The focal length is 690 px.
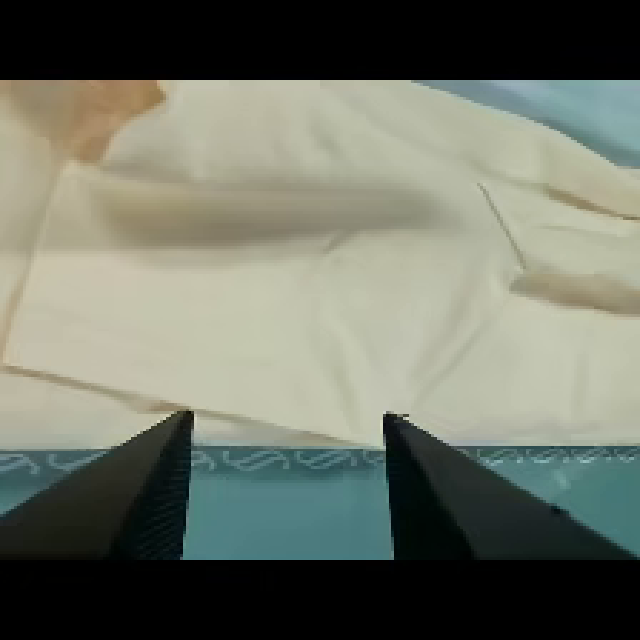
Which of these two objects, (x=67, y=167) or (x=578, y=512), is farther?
(x=578, y=512)

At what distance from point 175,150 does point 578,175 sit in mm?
216

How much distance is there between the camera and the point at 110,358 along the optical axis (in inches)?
10.45

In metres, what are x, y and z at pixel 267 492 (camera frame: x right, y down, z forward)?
(-0.014, 0.072, 0.304)

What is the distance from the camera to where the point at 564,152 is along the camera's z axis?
35.2 cm

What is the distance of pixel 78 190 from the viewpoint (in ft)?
0.829

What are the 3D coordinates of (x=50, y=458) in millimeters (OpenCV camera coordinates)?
(-94, 48, 260)

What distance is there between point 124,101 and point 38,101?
3.0cm

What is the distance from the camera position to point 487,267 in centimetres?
34.1

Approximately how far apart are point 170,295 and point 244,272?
33 mm

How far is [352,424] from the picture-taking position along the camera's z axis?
0.319 metres

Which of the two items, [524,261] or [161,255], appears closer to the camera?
[161,255]

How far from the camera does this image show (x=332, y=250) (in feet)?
0.991

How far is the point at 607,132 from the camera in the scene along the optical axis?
363 millimetres

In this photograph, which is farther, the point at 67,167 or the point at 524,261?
the point at 524,261

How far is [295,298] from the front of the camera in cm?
29.7

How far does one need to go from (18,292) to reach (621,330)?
1.047 ft

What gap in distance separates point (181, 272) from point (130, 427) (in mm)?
65

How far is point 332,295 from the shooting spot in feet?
1.001

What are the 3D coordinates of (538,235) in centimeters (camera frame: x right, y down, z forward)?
(12.4, -4.9, 35.3)

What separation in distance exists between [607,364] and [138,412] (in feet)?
0.873
